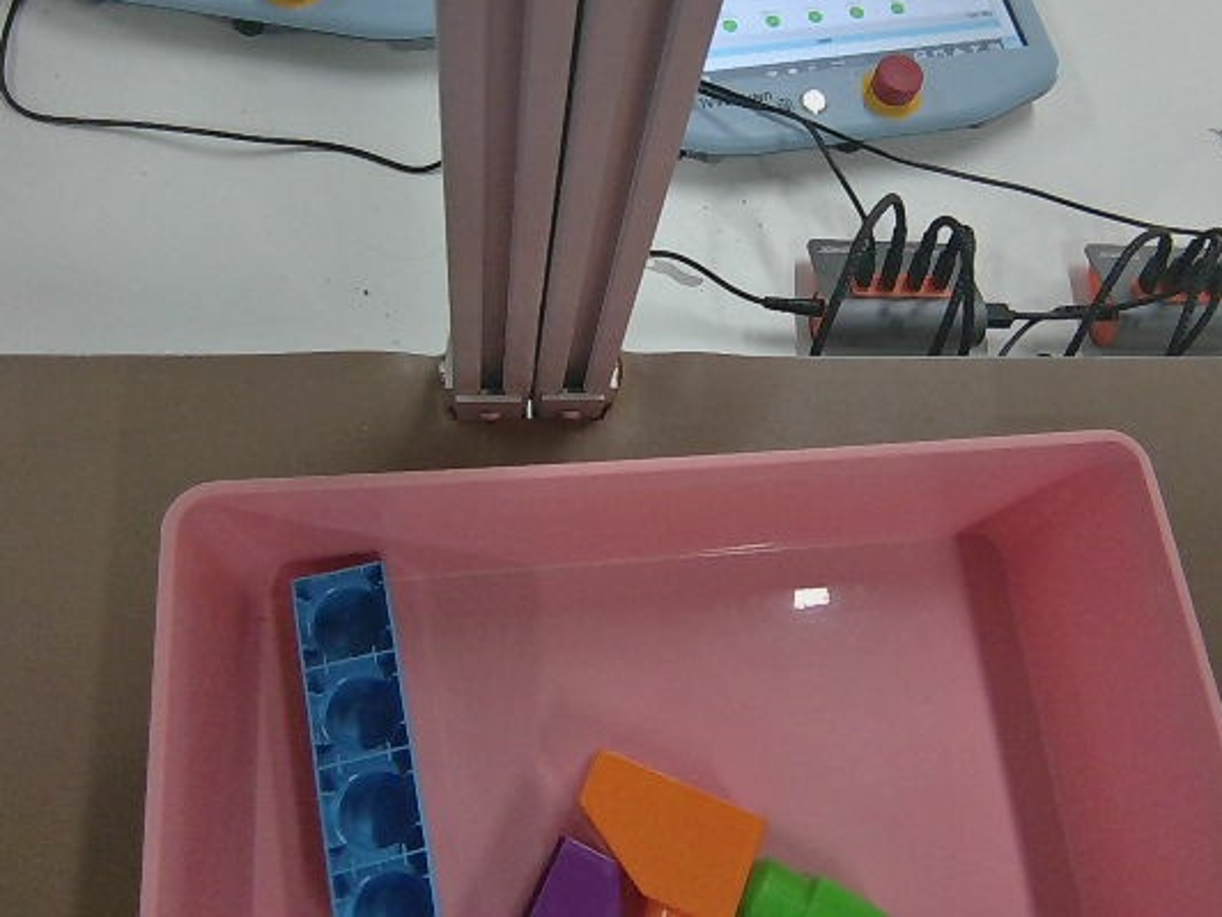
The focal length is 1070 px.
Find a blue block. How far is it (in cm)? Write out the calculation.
Position in the image: (375, 842)
Endpoints: (313, 751), (409, 739)
Size in the image = √((409 - 313)² + (751 - 739)²) = 97 px
Real size ≈ 3.1 cm
Depth = focal length × real size / size in the image = 1070 × 3.1 / 97 = 34.2 cm
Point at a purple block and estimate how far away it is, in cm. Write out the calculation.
Position in the image: (579, 883)
Endpoints: (545, 876), (621, 876)
Size in the image = 621 - 545 = 76 px
Real size ≈ 2.5 cm
Depth = focal length × real size / size in the image = 1070 × 2.5 / 76 = 35.2 cm
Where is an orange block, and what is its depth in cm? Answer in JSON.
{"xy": [687, 846], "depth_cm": 36.1}
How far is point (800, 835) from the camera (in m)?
0.401
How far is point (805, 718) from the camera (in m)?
0.418
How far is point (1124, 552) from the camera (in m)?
0.384
